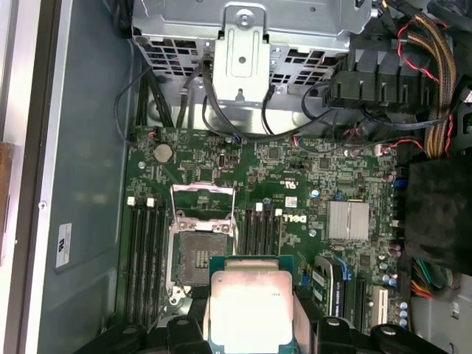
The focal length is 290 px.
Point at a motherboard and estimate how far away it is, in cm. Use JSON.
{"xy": [207, 195], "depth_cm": 32.5}
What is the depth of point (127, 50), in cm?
30.6
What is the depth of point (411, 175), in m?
0.303
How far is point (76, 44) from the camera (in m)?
0.195
